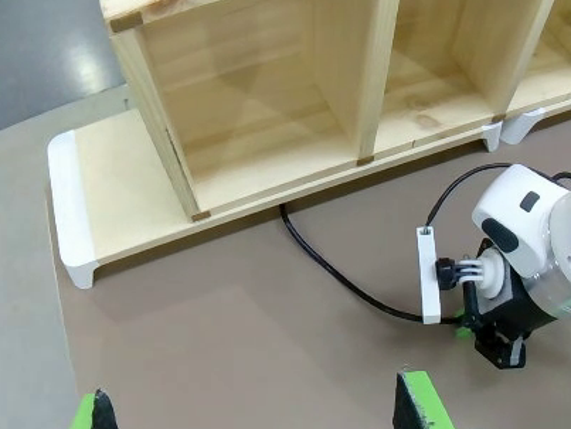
Question: What's the range from the camera to the point at 281,77? Reply in plain English.
Answer: Maybe 62.2 centimetres.

Question: What's the range from the camera to the point at 483,337? Reply in plain English.
Answer: Maybe 43.9 centimetres.

Question: What's the range from the camera to the point at 464,375? Reply in plain English.
Answer: Maybe 50.9 centimetres.

Question: What's the range from the camera to the point at 242,147? Reply in plain English.
Answer: Maybe 57.2 centimetres.

Question: What's the range from the camera to the point at 221,95? Reply in plain English.
Answer: Maybe 61.0 centimetres.

Question: What's the range from the camera to the point at 196,213? Reply in plain English.
Answer: Maybe 53.5 centimetres.

Question: How far would I have to move to get from the point at 281,77 to the point at 483,337 in a straight line? Reply in plain English.
Answer: It comes to 38.5 centimetres.

